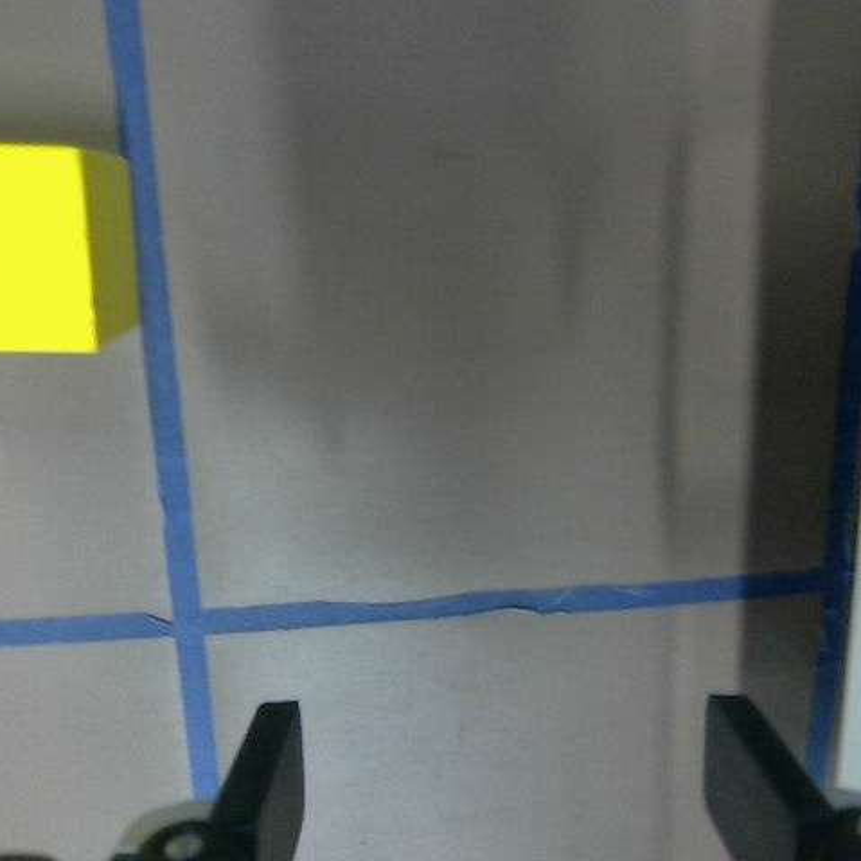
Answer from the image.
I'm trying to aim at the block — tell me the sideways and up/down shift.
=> 121 mm to the left and 100 mm up
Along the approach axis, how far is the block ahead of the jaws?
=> Roughly 60 mm
